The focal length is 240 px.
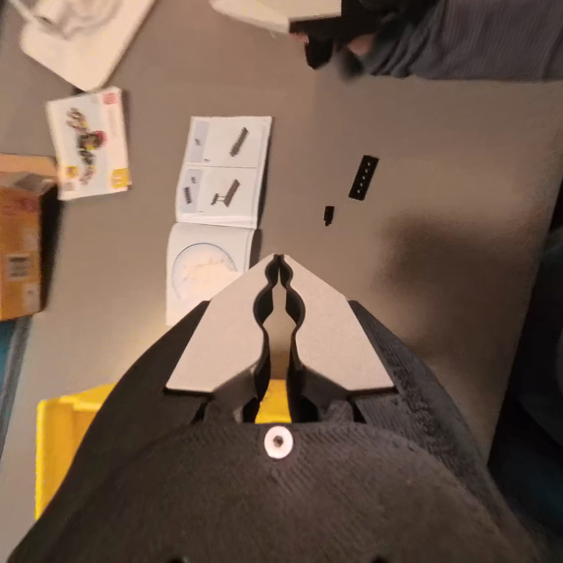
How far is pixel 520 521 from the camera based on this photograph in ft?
1.099

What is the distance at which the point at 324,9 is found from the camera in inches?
7.06

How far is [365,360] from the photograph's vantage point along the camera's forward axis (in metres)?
0.072

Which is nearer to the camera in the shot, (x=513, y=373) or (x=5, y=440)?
(x=513, y=373)

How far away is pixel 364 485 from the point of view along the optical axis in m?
0.044

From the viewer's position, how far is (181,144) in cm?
30.1

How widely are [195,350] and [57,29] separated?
53.0 cm

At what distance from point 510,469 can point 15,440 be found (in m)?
0.699

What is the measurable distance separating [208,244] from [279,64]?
233mm

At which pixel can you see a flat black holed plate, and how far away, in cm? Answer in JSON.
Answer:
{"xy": [364, 177], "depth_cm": 26.2}

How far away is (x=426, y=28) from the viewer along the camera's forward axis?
20.9 centimetres

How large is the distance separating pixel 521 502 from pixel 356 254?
429 mm

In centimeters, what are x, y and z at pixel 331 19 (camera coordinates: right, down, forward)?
(3.9, -20.2, 18.3)

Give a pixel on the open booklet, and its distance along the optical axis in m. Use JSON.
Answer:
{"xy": [224, 168], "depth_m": 0.284}

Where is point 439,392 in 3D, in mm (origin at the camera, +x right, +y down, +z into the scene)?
(43, 30, 64)

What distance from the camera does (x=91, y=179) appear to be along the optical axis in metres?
0.318

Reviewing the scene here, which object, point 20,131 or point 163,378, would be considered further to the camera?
point 20,131

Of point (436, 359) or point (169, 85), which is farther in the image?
point (169, 85)

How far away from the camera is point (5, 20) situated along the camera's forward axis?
356 mm
